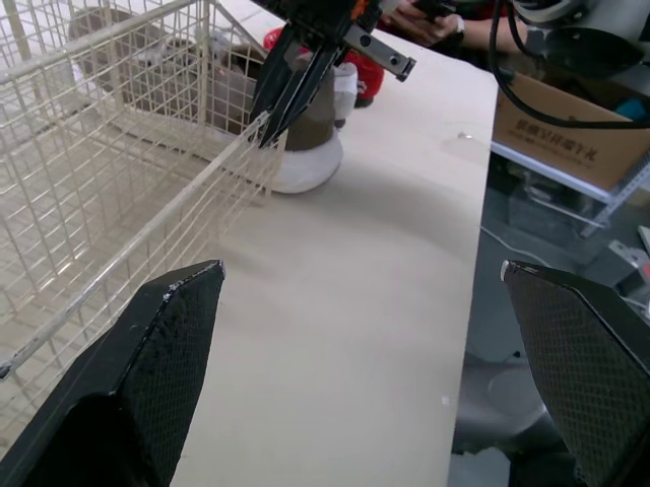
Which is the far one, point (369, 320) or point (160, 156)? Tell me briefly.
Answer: Looks like point (160, 156).
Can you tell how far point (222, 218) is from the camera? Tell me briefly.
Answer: About 28.7 centimeters from the camera.
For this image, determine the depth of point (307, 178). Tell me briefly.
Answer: Estimated at 33.3 centimeters.
